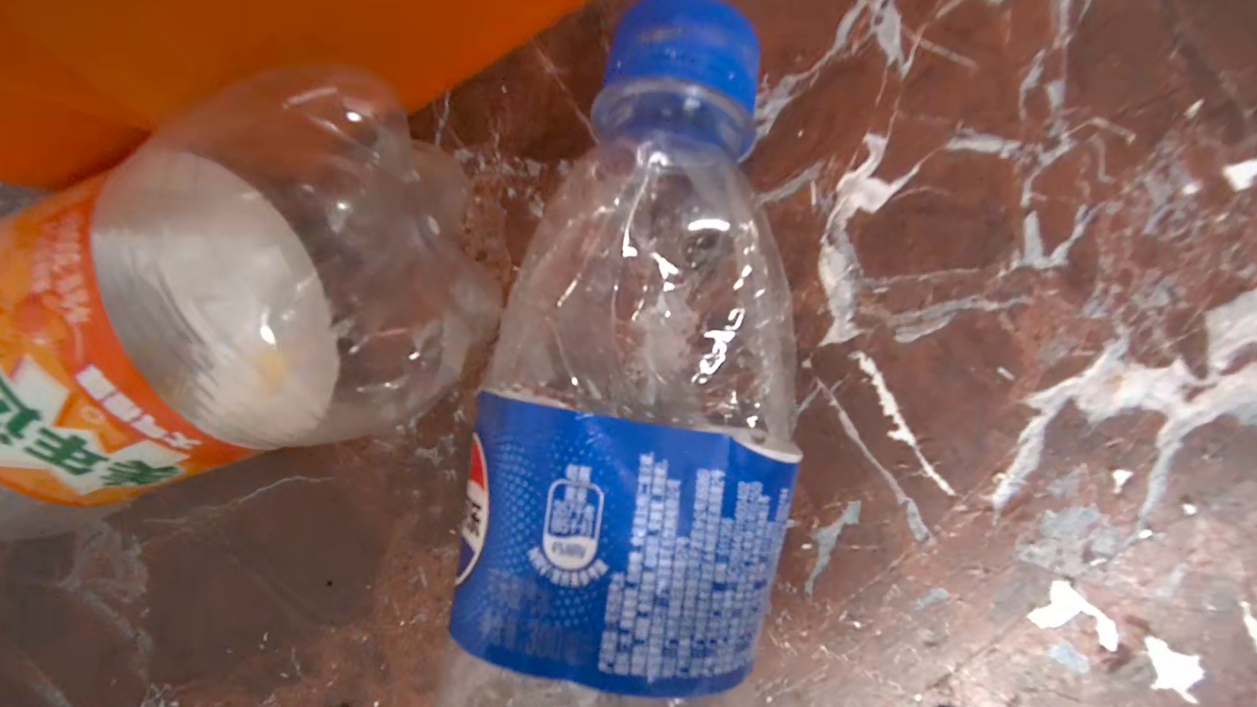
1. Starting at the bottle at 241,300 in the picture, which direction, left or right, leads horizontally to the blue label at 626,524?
right
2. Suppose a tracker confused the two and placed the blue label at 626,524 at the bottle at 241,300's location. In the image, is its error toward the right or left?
left
